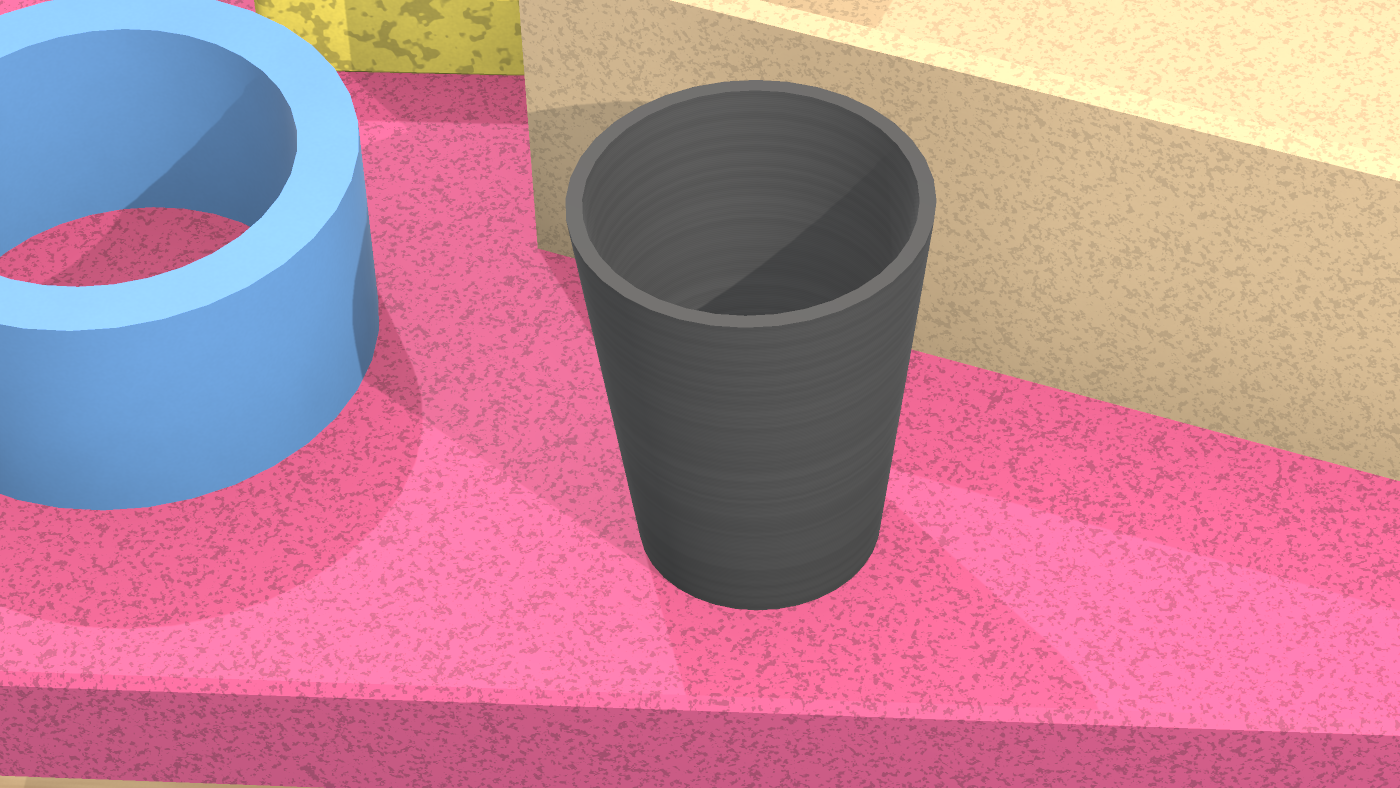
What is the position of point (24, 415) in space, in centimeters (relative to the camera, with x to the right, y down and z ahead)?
(-12.9, 0.4, 80.2)

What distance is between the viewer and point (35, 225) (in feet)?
2.866

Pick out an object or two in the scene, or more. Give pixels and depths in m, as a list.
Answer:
- cup [754, 397]: 0.744 m

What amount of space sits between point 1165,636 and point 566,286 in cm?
15.1

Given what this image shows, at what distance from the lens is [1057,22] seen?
910 millimetres

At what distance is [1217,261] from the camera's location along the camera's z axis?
794 mm

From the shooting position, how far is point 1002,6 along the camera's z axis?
91.5 centimetres

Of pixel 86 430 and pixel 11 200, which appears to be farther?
pixel 11 200

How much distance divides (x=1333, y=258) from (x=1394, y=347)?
0.074ft

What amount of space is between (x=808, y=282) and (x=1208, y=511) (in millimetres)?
89

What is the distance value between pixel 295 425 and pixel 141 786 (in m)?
0.781

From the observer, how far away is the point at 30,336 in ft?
2.579

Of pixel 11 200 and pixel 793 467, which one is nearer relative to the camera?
pixel 793 467

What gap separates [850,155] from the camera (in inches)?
30.49

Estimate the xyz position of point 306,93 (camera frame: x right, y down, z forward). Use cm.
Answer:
(-7.8, -5.9, 83.1)

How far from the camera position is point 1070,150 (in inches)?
31.10

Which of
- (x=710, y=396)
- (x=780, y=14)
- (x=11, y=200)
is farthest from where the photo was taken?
(x=11, y=200)

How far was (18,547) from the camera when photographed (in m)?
0.811
